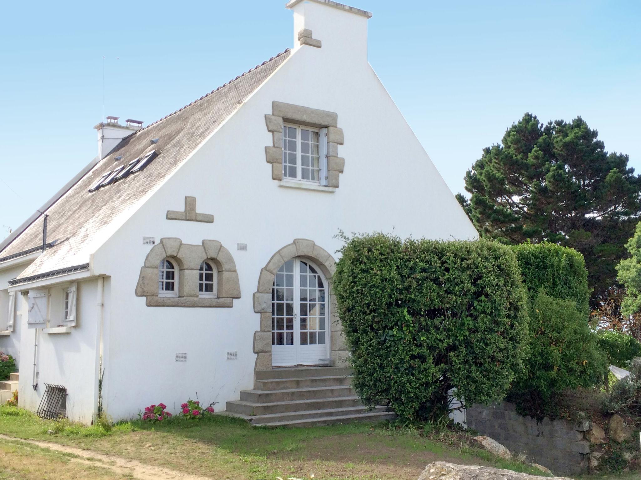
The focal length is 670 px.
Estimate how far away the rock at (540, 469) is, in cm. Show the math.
Endpoints: (530, 463), (553, 475)
True size ≈ 36.3 cm
Apparent size = √((553 − 530)² + (475 − 463)²) = 26 px
Depth = focal length × true size / apparent size = 670 × 36.3 / 26 = 935.4 cm
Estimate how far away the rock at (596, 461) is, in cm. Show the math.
Endpoints: (595, 451), (595, 471)
True size ≈ 35.3 cm
Apparent size = 471 − 451 = 20 px
Depth = focal length × true size / apparent size = 670 × 35.3 / 20 = 1182.5 cm
